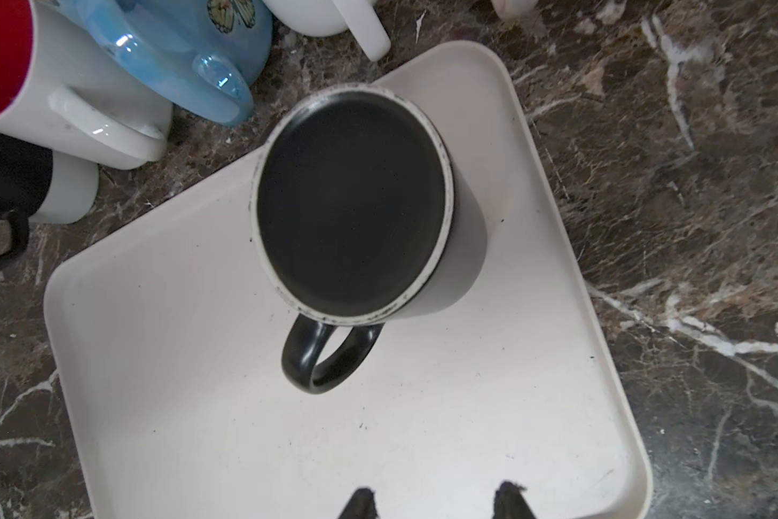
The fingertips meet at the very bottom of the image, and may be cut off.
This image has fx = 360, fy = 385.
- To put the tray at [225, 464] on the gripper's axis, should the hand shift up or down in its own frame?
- Down
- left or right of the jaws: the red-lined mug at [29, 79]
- Left
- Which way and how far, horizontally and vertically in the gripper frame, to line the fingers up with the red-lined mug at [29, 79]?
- 0.213 m left, 0.100 m up
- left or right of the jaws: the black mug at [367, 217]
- Left
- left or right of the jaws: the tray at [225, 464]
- Left
